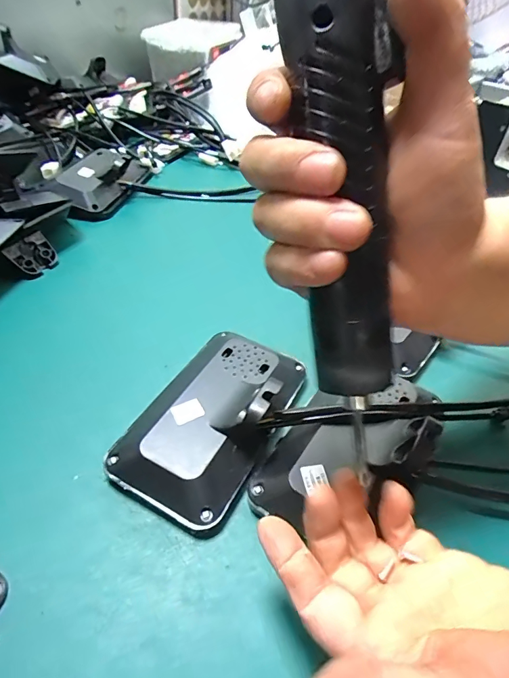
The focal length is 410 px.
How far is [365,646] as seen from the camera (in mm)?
160

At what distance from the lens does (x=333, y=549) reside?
7.66 inches

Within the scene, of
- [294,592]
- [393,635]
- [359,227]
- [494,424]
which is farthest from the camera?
[494,424]

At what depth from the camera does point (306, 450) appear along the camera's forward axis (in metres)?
0.27

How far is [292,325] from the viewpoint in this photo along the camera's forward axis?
0.73 m

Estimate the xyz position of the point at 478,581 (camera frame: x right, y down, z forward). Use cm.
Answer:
(10.0, 10.8, 18.0)

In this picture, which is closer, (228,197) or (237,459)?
(237,459)

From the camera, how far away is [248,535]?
25.6 centimetres

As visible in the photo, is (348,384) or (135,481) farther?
(135,481)

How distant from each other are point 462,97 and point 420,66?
0.02m

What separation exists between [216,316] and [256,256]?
11.8 cm

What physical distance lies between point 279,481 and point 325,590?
0.09 m

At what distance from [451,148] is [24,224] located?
1.404 feet

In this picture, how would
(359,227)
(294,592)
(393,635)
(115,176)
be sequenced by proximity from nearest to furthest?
(359,227)
(393,635)
(294,592)
(115,176)

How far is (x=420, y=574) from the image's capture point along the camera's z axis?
18.7 cm

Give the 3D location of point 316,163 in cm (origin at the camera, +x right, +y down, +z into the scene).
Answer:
(2.1, -6.1, 14.0)

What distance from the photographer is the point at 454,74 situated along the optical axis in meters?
0.14

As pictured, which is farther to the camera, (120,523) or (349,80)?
(120,523)

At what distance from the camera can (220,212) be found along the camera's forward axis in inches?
23.77

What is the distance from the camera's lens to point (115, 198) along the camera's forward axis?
55.7 centimetres

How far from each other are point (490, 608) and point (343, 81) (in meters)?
0.22

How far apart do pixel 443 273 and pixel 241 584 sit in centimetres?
20.4

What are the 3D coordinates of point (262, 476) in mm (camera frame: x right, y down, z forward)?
(6, 92, 270)
